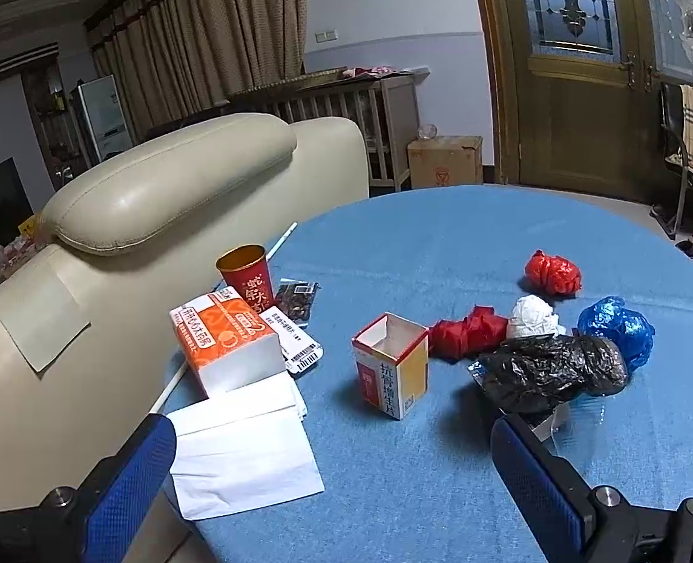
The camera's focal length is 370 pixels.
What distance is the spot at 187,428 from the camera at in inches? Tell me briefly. It's about 11.8 inches away.
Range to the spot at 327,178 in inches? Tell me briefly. Around 35.2 inches.
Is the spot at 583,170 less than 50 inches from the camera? no
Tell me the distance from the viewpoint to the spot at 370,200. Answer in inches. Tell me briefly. The camera is 32.2 inches from the spot at 370,200.
